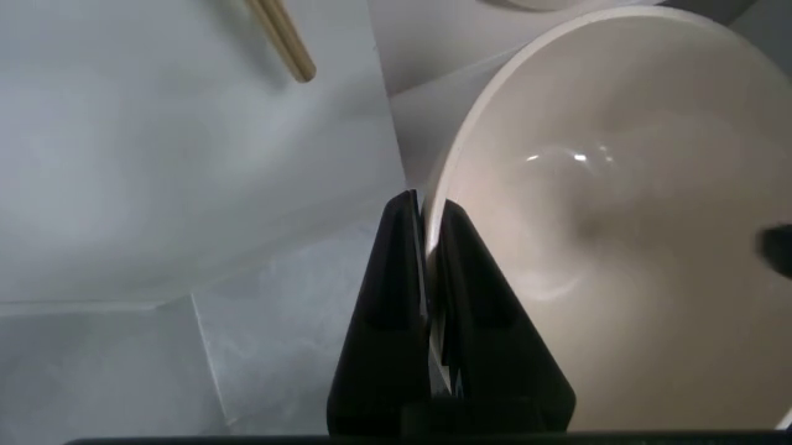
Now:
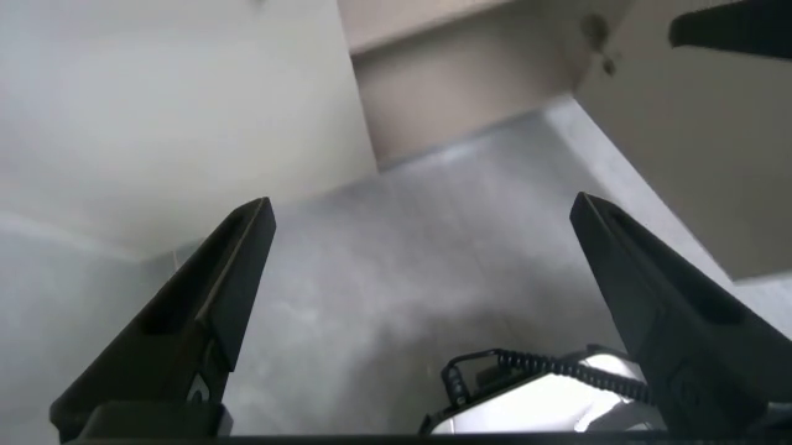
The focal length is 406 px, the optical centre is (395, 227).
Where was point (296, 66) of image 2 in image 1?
[333, 141]
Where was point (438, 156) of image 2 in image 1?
hidden
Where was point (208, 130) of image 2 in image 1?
[233, 208]
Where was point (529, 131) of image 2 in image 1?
hidden
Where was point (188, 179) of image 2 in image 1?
[213, 245]
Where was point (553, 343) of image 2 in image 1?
hidden
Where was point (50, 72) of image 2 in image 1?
[50, 202]
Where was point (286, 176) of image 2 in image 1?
[316, 222]
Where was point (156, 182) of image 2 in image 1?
[178, 254]
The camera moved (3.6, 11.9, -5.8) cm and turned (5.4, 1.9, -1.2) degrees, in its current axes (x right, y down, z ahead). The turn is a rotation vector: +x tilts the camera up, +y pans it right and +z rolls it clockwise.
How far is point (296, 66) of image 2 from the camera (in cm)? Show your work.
In image 1: (333, 141)
Lens distortion: small
With the camera's turn undone = (333, 141) rotated by (-5.4, -1.9, 1.2) degrees = (322, 179)
Parallax in y = 179 - 66 = 113 px
Pixels from centre = 179 - 227 = -48 px
Depth = (focal length * move down - pixels from centre * move ahead) / parallax = (406 * 11.9 - (-48) * (-5.8)) / 113 = (4831.4 - 278.4) / 113 = 4553 / 113 = 40.3 cm
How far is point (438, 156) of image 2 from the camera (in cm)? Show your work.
In image 1: hidden, so can't triangulate
Depth by eye: about 81.6 cm
